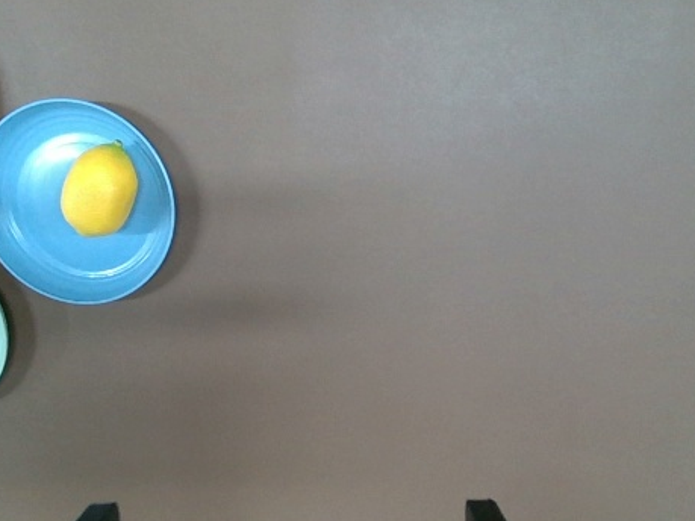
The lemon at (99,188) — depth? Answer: 51.5 centimetres
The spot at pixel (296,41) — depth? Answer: 54.8 centimetres
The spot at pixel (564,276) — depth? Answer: 58.6 centimetres
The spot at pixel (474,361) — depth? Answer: 60.8 centimetres
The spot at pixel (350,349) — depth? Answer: 60.9 centimetres
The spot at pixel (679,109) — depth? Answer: 54.9 centimetres
